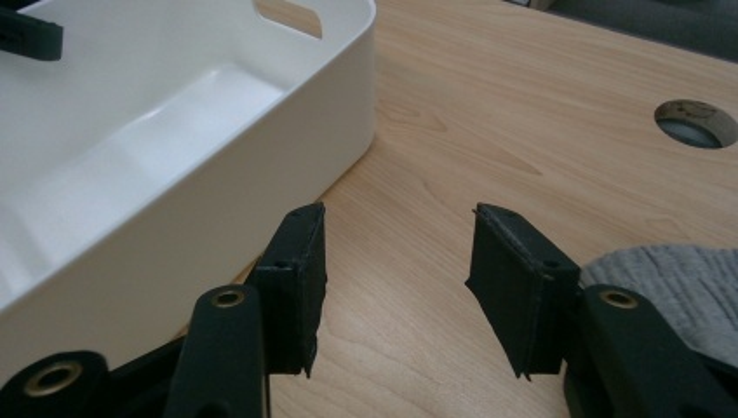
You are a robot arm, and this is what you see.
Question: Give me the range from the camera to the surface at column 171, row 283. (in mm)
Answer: Roughly 177 mm

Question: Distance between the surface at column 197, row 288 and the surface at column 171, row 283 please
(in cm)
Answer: Roughly 2 cm

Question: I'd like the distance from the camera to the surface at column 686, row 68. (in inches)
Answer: Roughly 12 in

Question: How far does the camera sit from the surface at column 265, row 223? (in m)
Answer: Roughly 0.21 m

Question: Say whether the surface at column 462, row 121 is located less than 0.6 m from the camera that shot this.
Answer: Yes

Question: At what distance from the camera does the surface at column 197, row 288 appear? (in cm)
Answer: Roughly 19 cm

